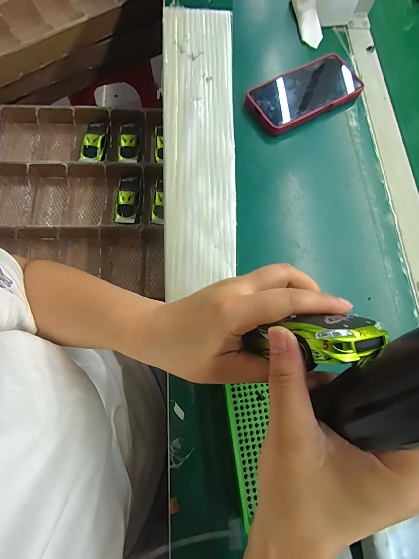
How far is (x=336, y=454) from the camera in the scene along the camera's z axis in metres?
0.131

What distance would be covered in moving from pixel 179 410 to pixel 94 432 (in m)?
0.082

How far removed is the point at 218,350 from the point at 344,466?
86mm

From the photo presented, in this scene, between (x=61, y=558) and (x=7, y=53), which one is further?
(x=7, y=53)

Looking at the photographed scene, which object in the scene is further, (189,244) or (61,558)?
(189,244)

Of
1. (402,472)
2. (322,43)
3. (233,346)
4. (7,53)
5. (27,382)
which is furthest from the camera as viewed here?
(7,53)

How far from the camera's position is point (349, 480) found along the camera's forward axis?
0.127 meters

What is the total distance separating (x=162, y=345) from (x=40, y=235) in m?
0.506

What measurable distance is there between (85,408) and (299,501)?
0.632 ft

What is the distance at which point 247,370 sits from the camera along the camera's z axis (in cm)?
18.1

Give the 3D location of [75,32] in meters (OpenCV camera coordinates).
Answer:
(-0.312, -0.574, 0.637)

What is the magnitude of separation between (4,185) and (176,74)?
0.469m

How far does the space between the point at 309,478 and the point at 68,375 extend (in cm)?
21.7

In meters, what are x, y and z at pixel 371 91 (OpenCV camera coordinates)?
(0.242, -0.282, 0.409)

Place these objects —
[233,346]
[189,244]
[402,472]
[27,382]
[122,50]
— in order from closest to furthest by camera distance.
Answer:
[402,472], [233,346], [27,382], [189,244], [122,50]

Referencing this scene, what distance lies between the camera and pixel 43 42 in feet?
2.036

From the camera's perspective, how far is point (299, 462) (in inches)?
5.24

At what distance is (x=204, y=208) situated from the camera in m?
0.351

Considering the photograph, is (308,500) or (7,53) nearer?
(308,500)

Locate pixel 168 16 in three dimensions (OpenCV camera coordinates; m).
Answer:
(-0.066, -0.423, 0.441)

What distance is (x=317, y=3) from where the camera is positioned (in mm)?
436

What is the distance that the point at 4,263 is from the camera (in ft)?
0.868

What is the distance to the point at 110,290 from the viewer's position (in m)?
0.252
